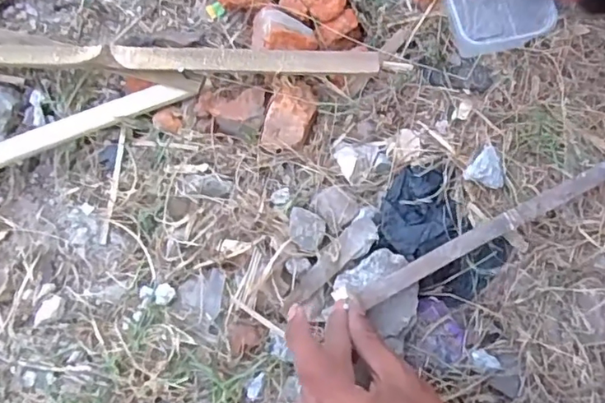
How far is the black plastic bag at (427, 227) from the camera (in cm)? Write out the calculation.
Opposite edges: (388, 187), (486, 285)
True span ≈ 10.6 cm
Span in the image = √((486 - 388)² + (285 - 187)²) = 139 px
Focal length ≈ 550 px
Distance from the camera = focal length × true span / span in the image = 550 × 10.6 / 139 = 41.9 cm
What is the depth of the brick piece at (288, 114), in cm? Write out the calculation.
Opposite edges: (300, 80), (281, 150)
True span ≈ 5.9 cm
Span in the image = √((300 - 281)² + (150 - 80)²) = 73 px
Distance from the camera = focal length × true span / span in the image = 550 × 5.9 / 73 = 44.5 cm
